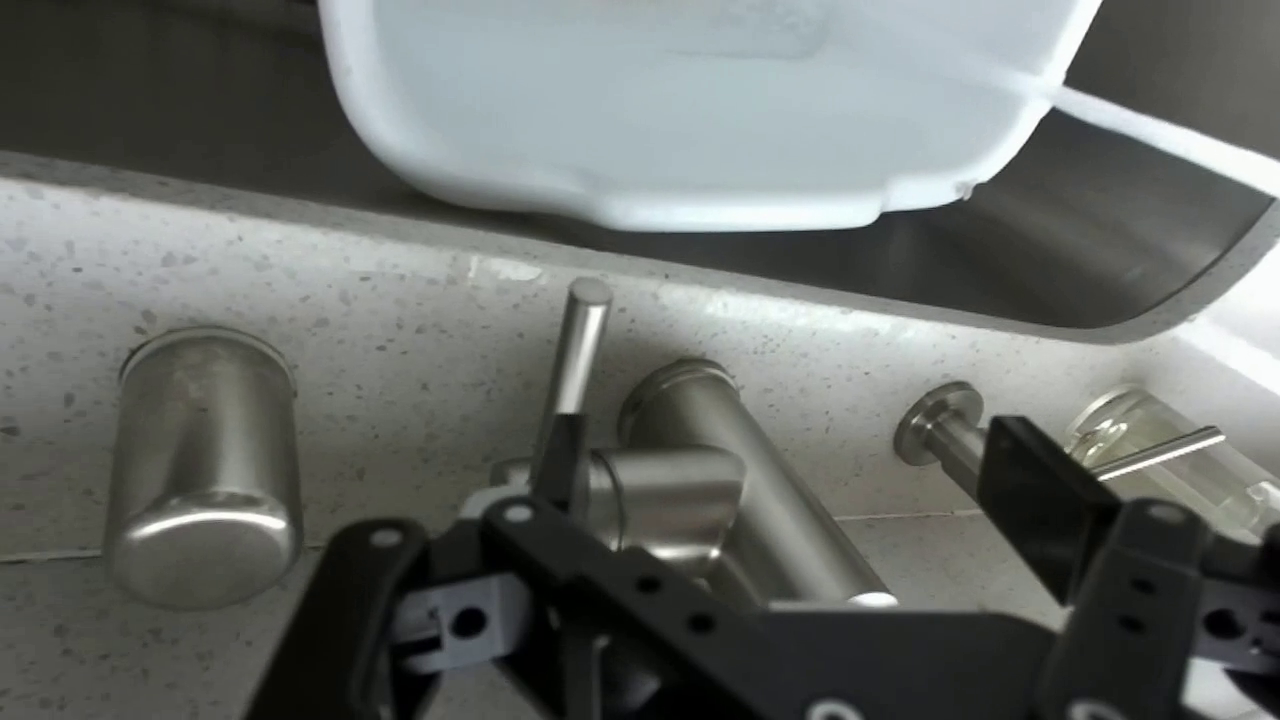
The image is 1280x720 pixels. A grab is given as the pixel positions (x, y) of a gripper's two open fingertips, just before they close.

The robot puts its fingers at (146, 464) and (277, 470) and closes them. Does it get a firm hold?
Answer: No

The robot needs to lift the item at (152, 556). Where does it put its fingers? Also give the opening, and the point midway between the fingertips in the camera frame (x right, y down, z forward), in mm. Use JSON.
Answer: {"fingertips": [[59, 467], [345, 468]], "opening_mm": 65, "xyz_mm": [-115, 28, 196]}

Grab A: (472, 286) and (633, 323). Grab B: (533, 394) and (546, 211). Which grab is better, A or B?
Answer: A

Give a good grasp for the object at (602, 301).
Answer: [[471, 294], [641, 311]]

